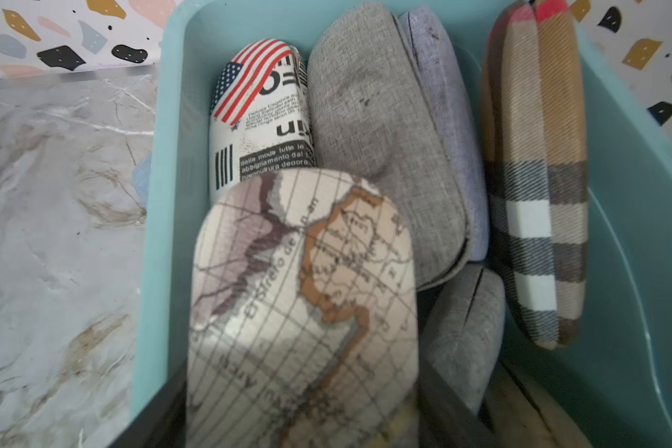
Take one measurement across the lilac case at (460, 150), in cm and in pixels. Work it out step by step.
Actual span ≈ 14.2 cm
Endpoints: (418, 7), (488, 245)
Apparent span = √((488 - 418)² + (245 - 7)²) = 248 px
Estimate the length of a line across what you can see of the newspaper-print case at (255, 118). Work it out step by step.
Actual span ≈ 6.0 cm
Endpoints: (209, 123), (308, 113)
Apparent span = √((308 - 209)² + (123 - 113)²) = 100 px
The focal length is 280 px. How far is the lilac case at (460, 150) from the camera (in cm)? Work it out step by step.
Distance from the camera = focal length × actual span / apparent span = 280 × 14.2 / 248 = 16.0 cm
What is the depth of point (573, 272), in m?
0.12
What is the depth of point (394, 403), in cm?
6.4
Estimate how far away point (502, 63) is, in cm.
11.9
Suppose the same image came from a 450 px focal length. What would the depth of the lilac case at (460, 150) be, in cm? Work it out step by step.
Distance from the camera = focal length × actual span / apparent span = 450 × 14.2 / 248 = 25.8 cm
